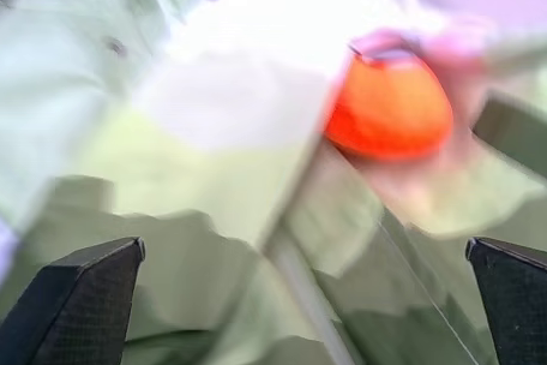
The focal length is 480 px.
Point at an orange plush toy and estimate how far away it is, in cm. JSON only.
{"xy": [394, 115], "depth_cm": 20.4}
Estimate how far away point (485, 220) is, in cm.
19.2
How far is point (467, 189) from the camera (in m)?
0.20
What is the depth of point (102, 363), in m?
0.08
